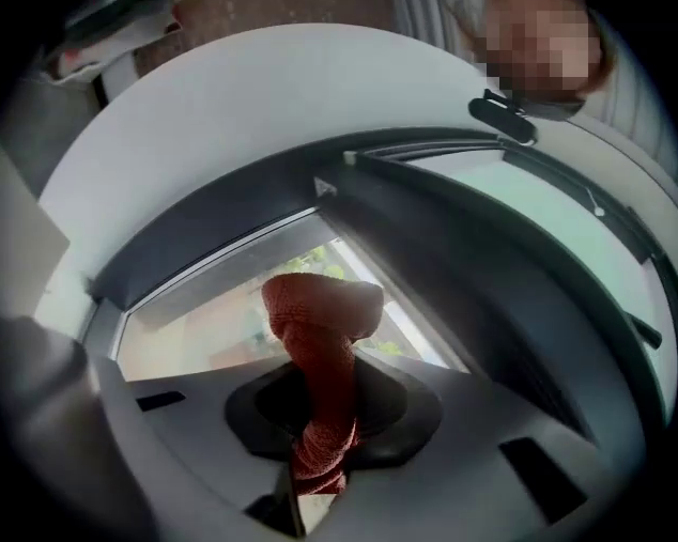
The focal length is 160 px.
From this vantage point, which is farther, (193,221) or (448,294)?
(193,221)

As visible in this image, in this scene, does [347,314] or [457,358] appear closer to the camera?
[347,314]

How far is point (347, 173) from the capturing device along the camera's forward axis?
9.34 inches

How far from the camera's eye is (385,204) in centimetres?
16.1

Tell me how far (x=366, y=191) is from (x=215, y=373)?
214mm

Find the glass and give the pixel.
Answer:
(228, 308)

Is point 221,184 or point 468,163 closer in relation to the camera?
point 221,184

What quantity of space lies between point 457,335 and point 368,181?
8.19 inches

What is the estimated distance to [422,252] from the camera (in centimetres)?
12.2

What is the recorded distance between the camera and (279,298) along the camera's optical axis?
8.5 centimetres

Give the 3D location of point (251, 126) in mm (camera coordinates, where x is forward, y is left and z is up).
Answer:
(208, 155, 257)

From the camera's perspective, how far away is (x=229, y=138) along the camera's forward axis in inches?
8.01

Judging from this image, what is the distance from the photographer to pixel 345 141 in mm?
260

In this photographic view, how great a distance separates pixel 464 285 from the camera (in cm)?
9.5

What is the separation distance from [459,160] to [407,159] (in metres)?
0.212

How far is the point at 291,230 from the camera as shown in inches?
12.93

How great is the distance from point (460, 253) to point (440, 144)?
39.3cm

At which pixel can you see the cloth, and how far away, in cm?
[321, 312], 8.3 cm

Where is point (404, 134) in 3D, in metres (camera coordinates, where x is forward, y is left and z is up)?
(0.301, -0.158, 0.325)
